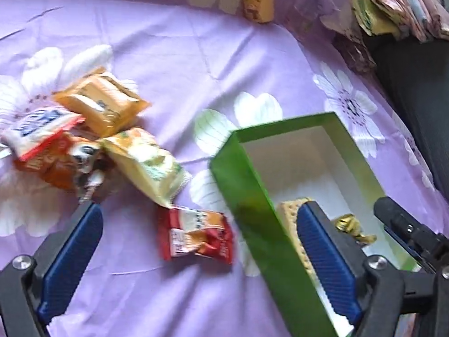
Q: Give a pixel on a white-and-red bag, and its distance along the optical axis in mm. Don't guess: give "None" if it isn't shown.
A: (x=42, y=128), 231 millimetres
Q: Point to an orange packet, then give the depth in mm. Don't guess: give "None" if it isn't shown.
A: (x=101, y=102), 295 millimetres
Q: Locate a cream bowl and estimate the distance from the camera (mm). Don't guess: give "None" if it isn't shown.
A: None
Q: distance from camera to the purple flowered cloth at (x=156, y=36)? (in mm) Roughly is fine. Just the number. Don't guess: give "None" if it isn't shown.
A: 428
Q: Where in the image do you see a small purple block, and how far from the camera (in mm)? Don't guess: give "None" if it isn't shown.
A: None
